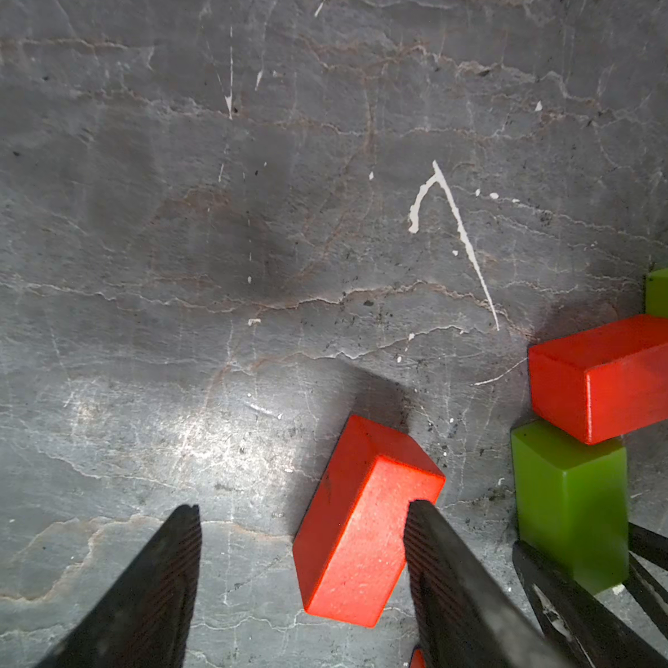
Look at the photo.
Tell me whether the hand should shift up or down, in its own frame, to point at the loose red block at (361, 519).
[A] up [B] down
B
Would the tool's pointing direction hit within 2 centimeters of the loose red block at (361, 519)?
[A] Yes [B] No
B
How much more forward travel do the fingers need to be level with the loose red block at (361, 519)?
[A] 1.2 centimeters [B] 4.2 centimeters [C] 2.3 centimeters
C
